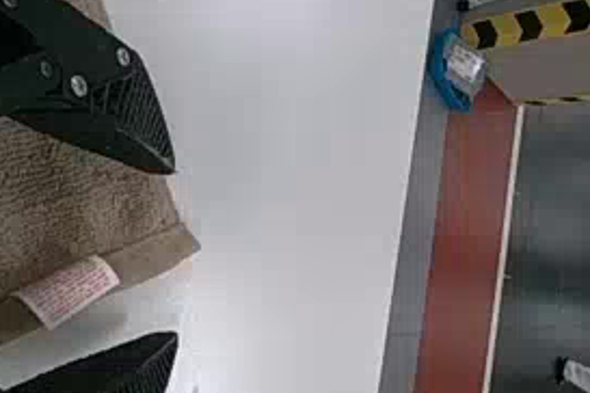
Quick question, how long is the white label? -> 1.3 inches.
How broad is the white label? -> 0.7 inches.
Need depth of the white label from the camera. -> 7.0 inches.
